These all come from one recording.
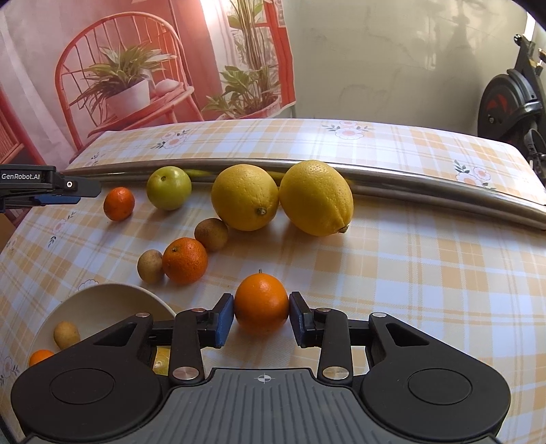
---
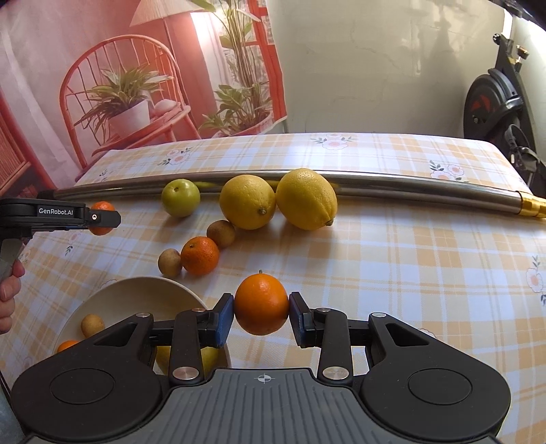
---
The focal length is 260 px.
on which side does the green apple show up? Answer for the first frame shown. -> left
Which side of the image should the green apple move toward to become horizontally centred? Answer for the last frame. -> right
